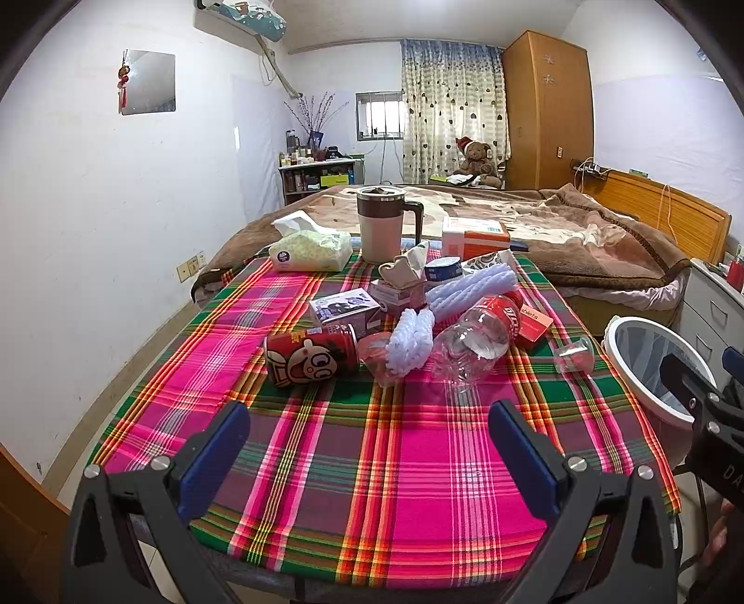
The distance between the lens and the mug at pixel (381, 206) is 454 mm.
The real width of the red cartoon-faced can at pixel (321, 353) is roughly 48 mm.
Along the camera's viewing axis, the red cartoon-faced can at pixel (321, 353) is 250 mm out.
Measured along its longest side, the red cartoon-faced can at pixel (321, 353) is about 83 mm.
In camera coordinates, the orange-white box at pixel (466, 238) has a depth of 475 mm.
